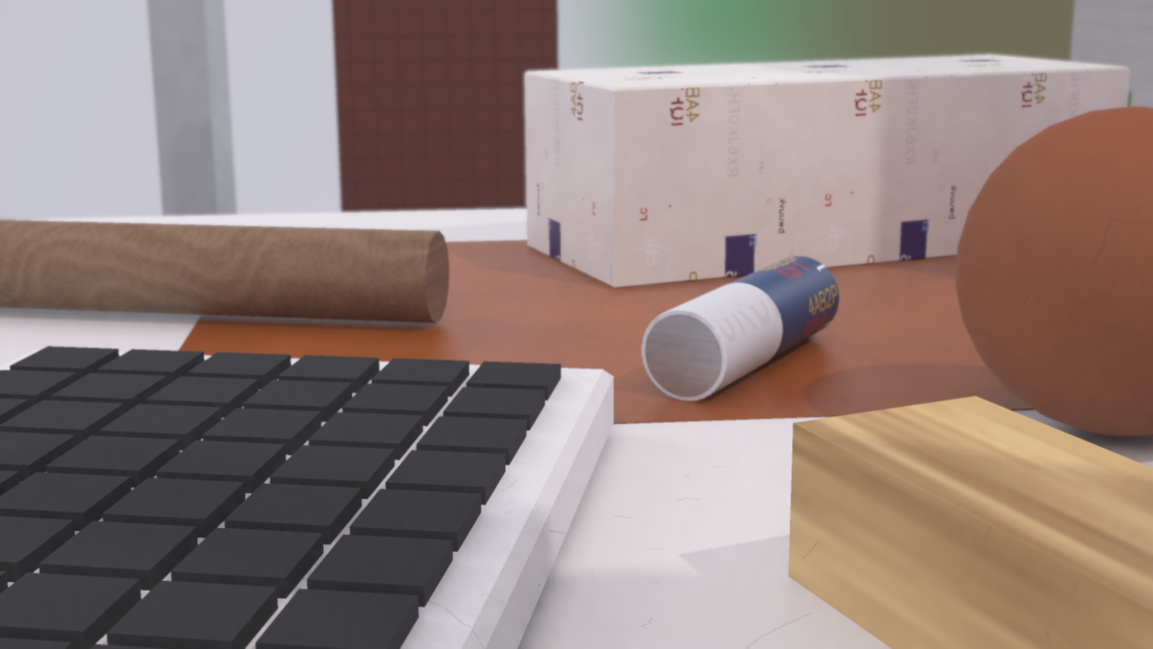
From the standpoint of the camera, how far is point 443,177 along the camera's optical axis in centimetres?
194.7

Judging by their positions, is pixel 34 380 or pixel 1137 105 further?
pixel 1137 105

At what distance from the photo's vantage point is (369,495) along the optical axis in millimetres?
236

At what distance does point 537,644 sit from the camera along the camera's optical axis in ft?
0.709

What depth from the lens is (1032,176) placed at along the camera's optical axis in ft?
0.946

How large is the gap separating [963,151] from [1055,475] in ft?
0.954

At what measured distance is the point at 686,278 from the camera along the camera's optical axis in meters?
0.454

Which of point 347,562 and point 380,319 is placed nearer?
point 347,562

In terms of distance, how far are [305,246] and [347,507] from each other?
0.598ft

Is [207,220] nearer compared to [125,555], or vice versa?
[125,555]

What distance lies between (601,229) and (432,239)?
0.072 meters

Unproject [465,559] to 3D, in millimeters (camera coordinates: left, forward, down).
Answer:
(16, 211, 33)

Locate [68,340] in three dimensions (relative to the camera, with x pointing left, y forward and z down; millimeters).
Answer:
(133, 391, 4)

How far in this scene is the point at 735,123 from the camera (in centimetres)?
44.8

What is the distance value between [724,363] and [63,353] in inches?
5.53

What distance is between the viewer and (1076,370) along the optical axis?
0.927ft

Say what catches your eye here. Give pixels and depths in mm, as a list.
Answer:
- battery [738,327]: 332 mm

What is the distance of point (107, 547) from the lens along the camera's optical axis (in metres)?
0.208
